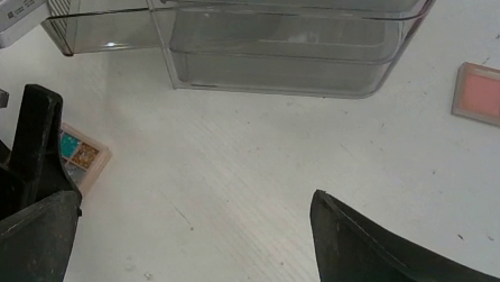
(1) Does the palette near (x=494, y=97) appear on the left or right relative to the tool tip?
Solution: That's right.
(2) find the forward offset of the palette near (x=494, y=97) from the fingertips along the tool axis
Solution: About 18cm along the axis.
